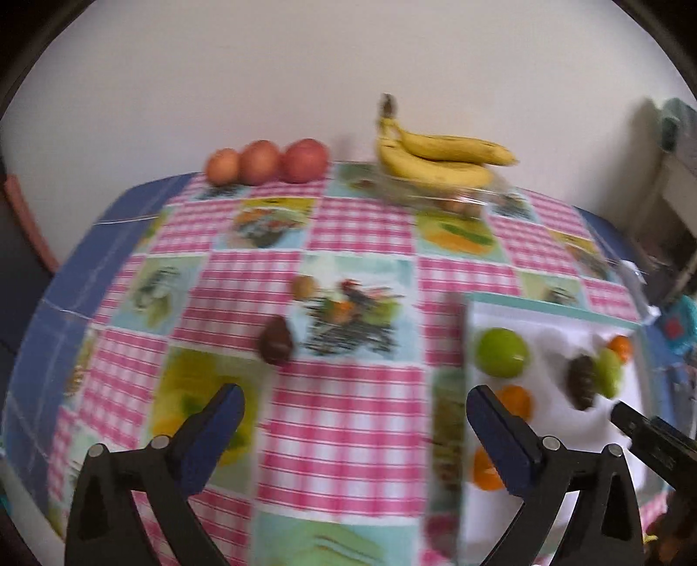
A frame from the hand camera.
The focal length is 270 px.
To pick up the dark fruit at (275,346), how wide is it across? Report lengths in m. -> 0.031
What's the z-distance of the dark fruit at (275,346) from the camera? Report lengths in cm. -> 19.9
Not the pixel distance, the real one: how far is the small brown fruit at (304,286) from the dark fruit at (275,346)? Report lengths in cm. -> 6.7
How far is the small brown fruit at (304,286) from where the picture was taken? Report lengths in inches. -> 9.5
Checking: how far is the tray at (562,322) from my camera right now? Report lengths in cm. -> 23.0
